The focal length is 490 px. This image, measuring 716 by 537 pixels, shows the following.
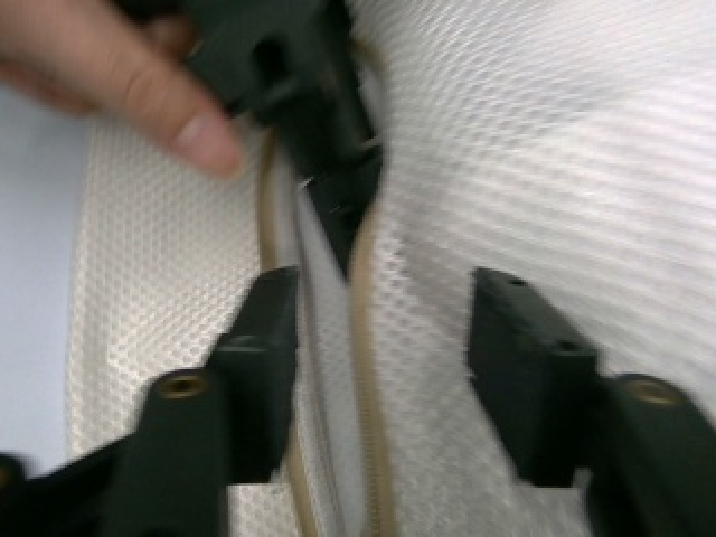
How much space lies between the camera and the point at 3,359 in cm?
16.0

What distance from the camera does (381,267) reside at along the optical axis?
15.0 cm

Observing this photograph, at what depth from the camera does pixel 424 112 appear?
159 mm

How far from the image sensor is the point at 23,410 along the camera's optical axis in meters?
0.156

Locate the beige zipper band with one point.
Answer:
(361,370)

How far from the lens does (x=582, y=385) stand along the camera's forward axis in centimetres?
7.0

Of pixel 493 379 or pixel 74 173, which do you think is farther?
pixel 74 173

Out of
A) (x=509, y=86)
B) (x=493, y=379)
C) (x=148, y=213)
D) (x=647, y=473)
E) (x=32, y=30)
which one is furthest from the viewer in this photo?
(x=148, y=213)

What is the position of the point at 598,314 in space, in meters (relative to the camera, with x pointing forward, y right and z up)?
(0.117, 0.056, -0.011)

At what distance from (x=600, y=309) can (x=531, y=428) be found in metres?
0.056

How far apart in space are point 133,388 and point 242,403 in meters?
0.106

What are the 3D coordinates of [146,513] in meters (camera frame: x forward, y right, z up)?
(0.048, -0.021, -0.025)

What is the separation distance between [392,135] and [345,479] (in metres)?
0.113

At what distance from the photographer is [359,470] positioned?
0.155 meters

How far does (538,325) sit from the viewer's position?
3.00 inches

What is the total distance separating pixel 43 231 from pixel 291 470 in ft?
0.416

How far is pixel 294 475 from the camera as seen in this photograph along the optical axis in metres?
0.156

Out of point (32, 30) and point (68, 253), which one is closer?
point (32, 30)
